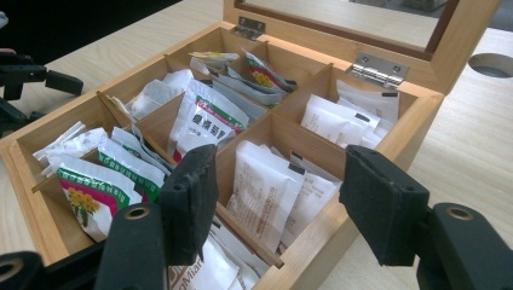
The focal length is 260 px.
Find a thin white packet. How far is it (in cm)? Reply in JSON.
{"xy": [270, 178], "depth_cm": 15.1}
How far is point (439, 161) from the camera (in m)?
0.220
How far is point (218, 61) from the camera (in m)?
0.248
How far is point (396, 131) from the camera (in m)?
0.153
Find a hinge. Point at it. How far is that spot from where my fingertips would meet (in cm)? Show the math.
Where the fingertips would meet: at (276, 160), depth ≈ 11.2 cm
Hinge: at (385, 73), depth ≈ 18.9 cm
Ahead = object depth - fingertip depth = 18.9 - 11.2 = 7.7 cm
Right of the fingertips ≈ 8.4 cm
Down from the fingertips ≈ -5.8 cm
Distance = √(ahead² + right² + down²) = √(7.7² + 8.4² + (-5.8)²) = 12.8 cm
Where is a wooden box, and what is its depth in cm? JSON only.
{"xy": [313, 51], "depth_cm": 22.1}
